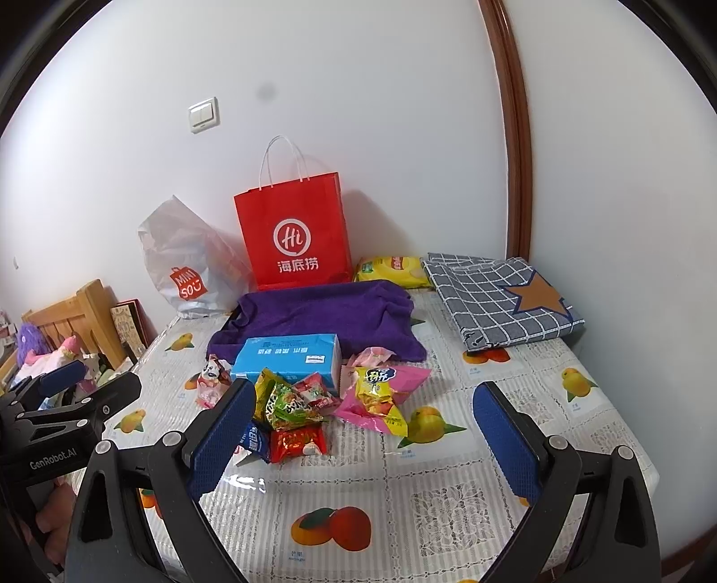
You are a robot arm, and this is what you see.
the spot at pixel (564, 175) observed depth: 42.3 cm.
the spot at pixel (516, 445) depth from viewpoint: 6.9 cm.
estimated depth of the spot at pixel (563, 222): 47.0 cm.
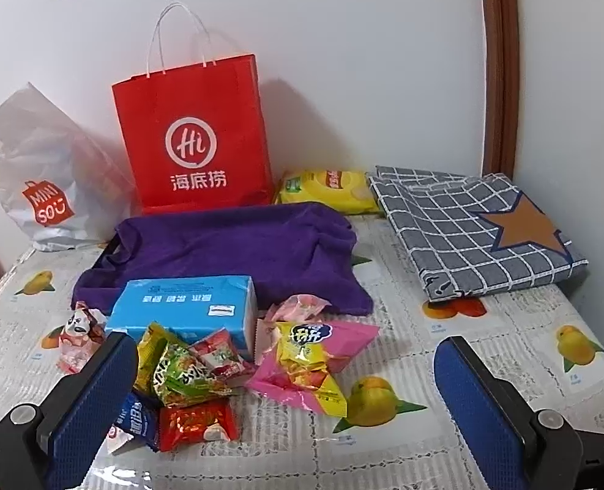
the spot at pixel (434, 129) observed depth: 68.9 cm.
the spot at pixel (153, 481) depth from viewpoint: 25.8 cm.
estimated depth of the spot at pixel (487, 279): 42.0 cm.
